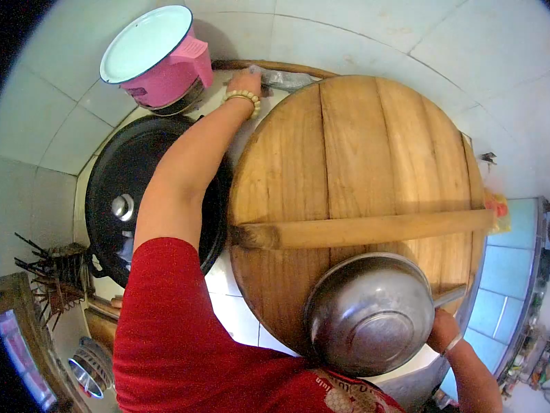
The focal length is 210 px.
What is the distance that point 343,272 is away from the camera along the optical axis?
11.22 inches

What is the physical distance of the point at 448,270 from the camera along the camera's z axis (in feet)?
1.096

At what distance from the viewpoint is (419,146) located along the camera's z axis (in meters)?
0.338

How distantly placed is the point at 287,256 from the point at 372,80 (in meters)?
0.375

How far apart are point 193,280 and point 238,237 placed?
0.114 metres

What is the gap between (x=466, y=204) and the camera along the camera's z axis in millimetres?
343

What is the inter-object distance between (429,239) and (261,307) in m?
0.338

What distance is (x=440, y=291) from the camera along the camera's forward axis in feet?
1.106

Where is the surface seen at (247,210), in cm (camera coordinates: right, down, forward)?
(-4.1, 0.6, 30.9)

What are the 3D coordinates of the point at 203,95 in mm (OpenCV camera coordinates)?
(-180, -265, 440)

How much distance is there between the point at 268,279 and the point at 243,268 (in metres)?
0.041

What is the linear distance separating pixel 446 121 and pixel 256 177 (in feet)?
1.526

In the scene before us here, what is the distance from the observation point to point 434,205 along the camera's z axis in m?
0.336

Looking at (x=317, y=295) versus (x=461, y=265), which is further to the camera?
(x=461, y=265)

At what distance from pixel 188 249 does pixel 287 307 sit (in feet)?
0.616

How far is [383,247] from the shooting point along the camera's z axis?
1.073 ft

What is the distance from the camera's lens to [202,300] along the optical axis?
211 millimetres

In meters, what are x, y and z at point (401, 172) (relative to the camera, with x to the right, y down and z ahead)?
(0.227, -0.063, 0.329)

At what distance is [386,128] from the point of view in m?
0.334
